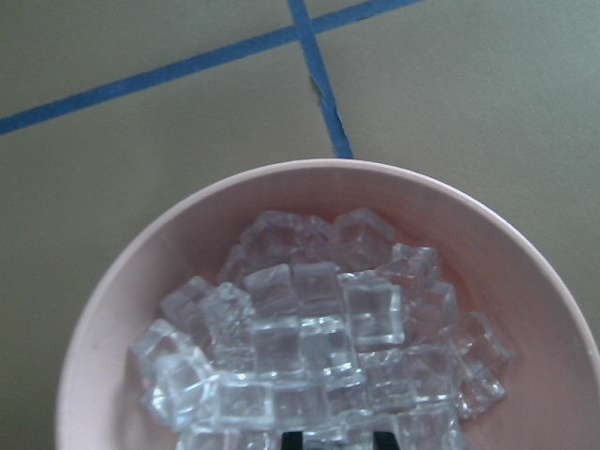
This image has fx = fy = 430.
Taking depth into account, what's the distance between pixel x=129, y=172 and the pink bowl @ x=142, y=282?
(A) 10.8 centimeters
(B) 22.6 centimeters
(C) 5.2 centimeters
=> A
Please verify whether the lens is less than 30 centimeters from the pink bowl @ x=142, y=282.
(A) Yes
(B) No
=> A
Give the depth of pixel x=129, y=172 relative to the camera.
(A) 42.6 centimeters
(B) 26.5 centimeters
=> B
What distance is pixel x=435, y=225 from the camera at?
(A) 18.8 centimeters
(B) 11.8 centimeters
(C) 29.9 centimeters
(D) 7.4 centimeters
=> A
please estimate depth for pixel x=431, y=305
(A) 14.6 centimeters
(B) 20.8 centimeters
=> B
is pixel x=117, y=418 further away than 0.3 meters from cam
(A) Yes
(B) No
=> B
